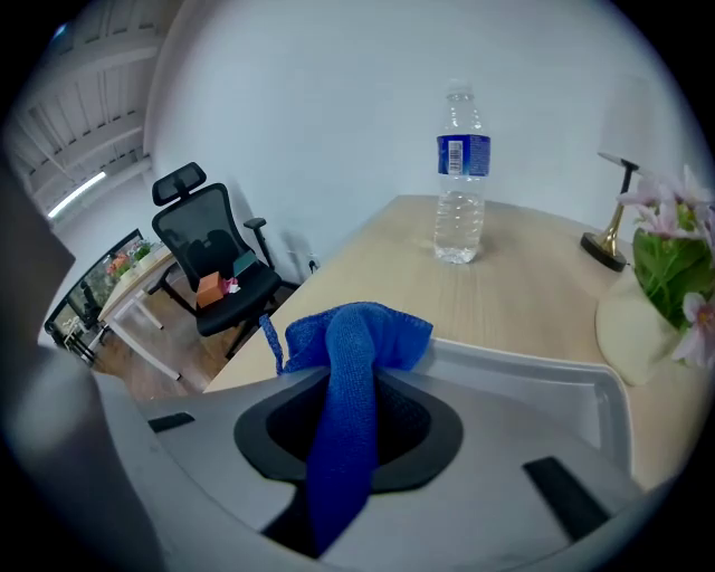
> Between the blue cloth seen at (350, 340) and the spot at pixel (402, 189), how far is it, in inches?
24.8
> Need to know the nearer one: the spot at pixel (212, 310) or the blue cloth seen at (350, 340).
blue cloth seen at (350, 340)
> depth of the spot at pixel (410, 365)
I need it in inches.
4.7
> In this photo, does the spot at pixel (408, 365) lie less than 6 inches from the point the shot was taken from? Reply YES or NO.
YES.
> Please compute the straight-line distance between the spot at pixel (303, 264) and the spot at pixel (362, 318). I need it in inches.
43.3
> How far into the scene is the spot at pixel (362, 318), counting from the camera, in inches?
4.4
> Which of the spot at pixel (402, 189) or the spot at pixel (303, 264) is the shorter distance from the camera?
spot at pixel (402, 189)
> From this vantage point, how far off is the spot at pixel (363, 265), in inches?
9.8
